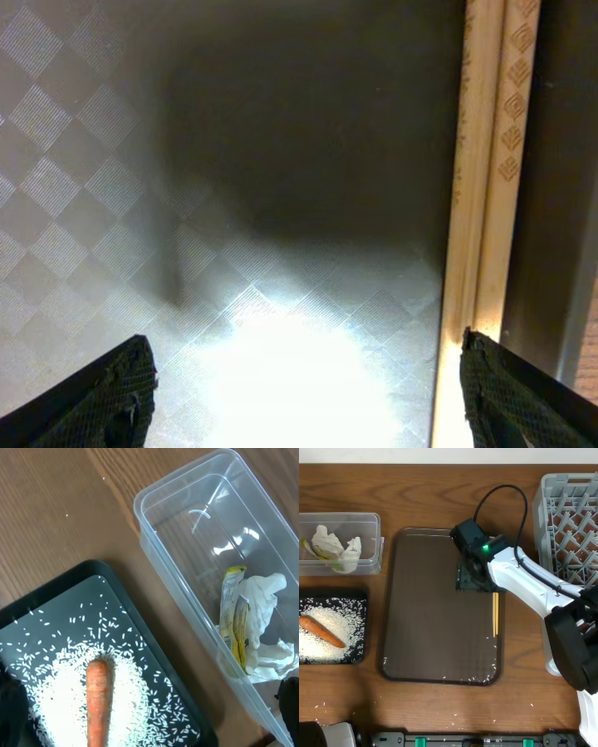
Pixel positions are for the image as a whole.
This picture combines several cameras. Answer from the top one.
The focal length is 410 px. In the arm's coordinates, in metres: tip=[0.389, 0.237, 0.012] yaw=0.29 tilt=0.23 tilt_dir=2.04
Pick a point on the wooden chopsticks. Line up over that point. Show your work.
Wooden chopsticks: at (490, 174)
Going straight down, the gripper lands at: (302, 330)
Gap right in the picture ~ 0.046 m
Gap up in the picture ~ 0.046 m
Picture right, in the arm's axes = (cos(yaw), sin(yaw)) = (cos(0.29), sin(0.29)) = (0.958, 0.286)
Picture up, in the arm's axes = (-sin(yaw), cos(yaw)) = (-0.286, 0.958)
Move = gap right * picture right + gap up * picture up = 0.046 * (0.958, 0.286) + 0.046 * (-0.286, 0.958) = (0.031, 0.057) m
Target = tip + move = (0.389, 0.237) + (0.031, 0.057) = (0.420, 0.294) m
Distance to move = sqrt(0.031**2 + 0.057**2) = 0.065 m
Already lined up (within 0.02 m)? 0.065 >= 0.02, so no
